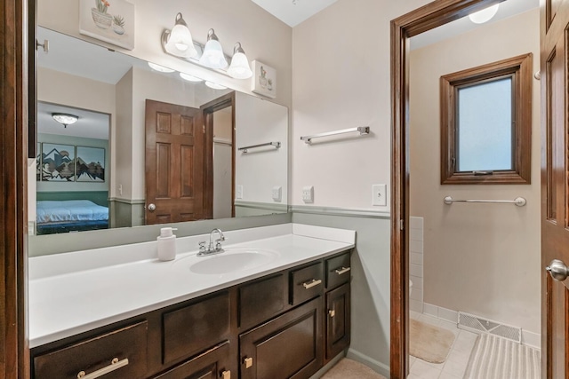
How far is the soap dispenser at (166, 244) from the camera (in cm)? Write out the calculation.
Opposite edges: (166, 226), (165, 261)
Actual span ≈ 17.1 cm
Span in the image = sqrt((166 - 165)^2 + (261 - 226)^2) = 35 px
Focal length ≈ 260 px
Distance from the camera = focal length * actual span / span in the image = 260 * 17.1 / 35 = 127.0 cm
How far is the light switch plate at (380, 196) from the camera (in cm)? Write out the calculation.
Opposite edges: (379, 183), (379, 206)
Actual span ≈ 13.6 cm
Span in the image = 206 - 183 = 23 px
Distance from the camera = focal length * actual span / span in the image = 260 * 13.6 / 23 = 153.7 cm
